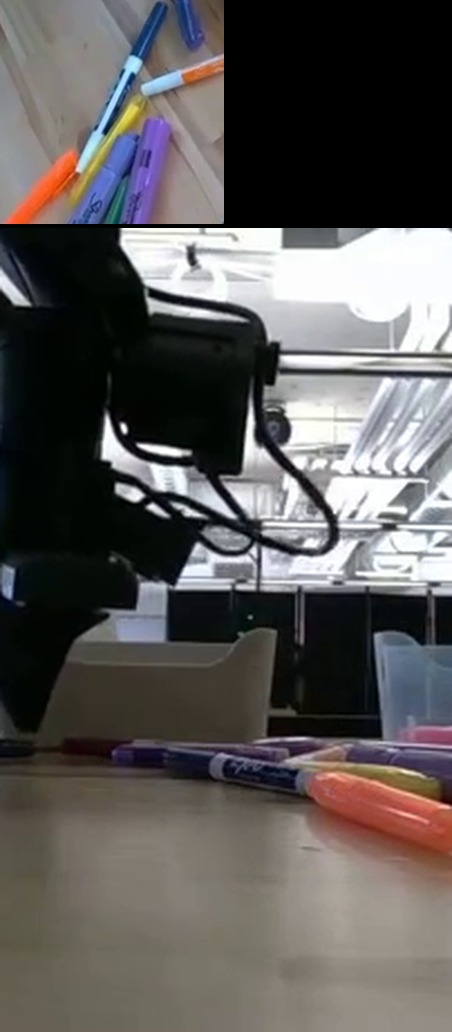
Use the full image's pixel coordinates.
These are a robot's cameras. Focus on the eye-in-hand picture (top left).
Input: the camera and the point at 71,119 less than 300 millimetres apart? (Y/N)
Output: N
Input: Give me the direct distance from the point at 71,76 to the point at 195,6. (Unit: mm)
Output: 109 millimetres
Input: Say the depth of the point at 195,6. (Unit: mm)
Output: 336 millimetres
